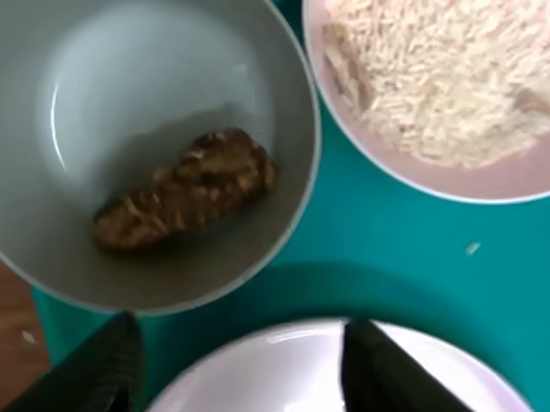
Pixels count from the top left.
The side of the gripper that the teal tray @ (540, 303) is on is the right.
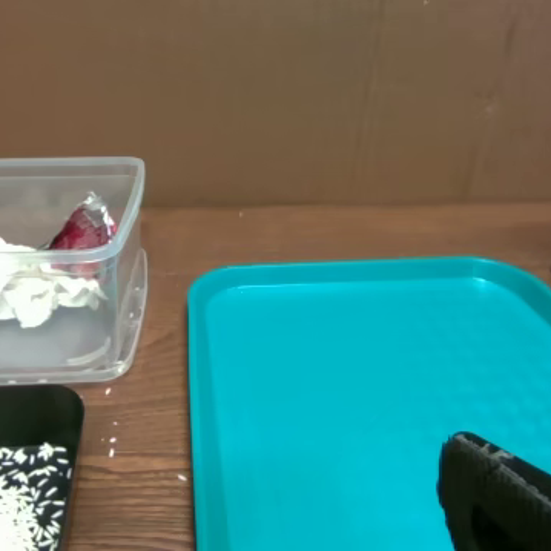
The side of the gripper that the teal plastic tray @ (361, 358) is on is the right.
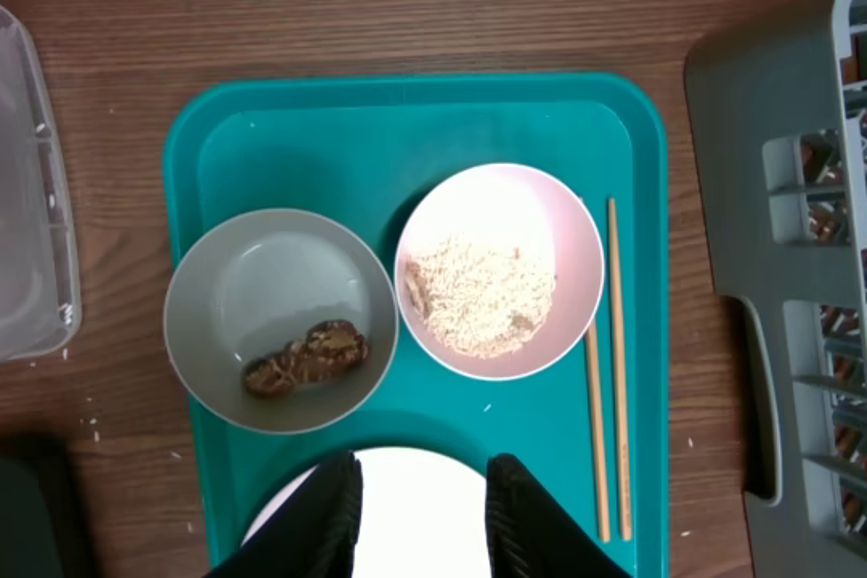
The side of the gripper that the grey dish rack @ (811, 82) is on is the right.
